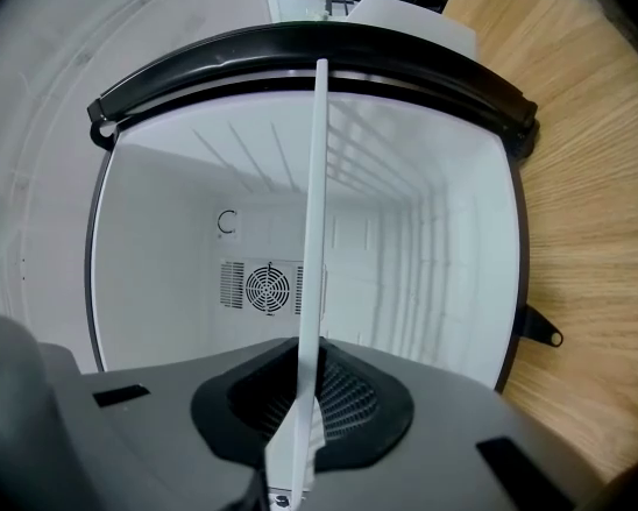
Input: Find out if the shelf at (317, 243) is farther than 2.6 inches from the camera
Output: Yes
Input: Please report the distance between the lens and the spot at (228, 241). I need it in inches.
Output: About 12 inches from the camera.
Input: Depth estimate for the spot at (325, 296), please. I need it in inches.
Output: 12 inches from the camera.
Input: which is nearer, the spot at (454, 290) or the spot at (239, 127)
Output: The nearer one is the spot at (239, 127).
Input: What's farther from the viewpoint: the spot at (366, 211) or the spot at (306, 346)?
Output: The spot at (366, 211) is deeper.
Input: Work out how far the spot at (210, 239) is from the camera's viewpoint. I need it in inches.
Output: 12 inches, roughly.
